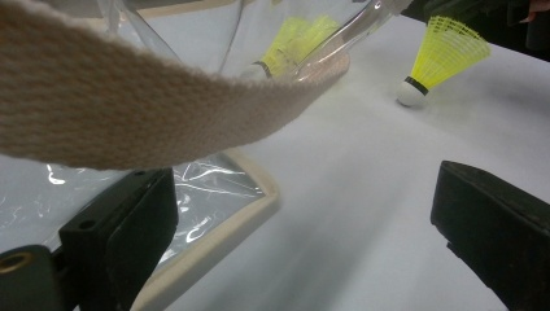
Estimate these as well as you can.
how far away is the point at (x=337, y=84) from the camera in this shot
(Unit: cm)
30.9 centimeters
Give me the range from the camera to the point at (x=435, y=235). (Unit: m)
0.186 meters
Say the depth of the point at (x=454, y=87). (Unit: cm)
34.2 centimeters
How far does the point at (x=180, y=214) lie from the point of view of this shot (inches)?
6.7 inches
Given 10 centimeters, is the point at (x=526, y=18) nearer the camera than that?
No
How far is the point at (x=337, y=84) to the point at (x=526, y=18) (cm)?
20.1 centimeters
